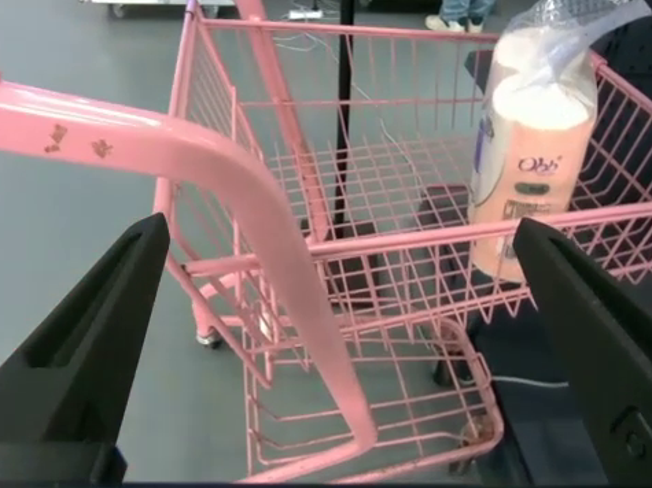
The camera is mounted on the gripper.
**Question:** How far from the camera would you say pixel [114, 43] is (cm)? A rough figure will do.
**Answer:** Approx. 205cm

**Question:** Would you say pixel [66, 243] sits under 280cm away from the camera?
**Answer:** Yes

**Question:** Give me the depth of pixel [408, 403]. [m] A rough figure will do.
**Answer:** Approx. 0.88m

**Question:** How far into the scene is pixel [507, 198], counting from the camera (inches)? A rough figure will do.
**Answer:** Approx. 15in

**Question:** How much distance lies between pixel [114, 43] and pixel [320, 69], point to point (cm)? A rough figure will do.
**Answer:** Approx. 97cm

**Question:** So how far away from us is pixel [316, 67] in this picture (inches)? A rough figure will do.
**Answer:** Approx. 75in

